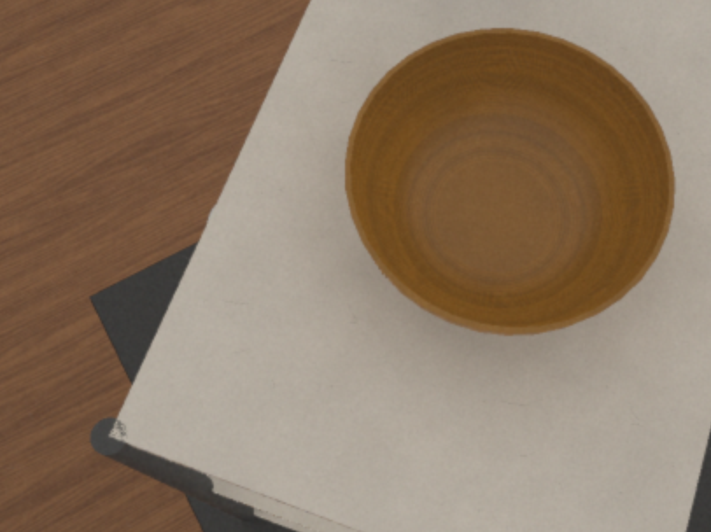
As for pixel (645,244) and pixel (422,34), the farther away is pixel (422,34).
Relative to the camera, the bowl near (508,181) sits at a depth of 0.563 meters.
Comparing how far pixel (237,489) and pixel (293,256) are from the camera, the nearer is pixel (293,256).
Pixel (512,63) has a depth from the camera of 0.541 meters.
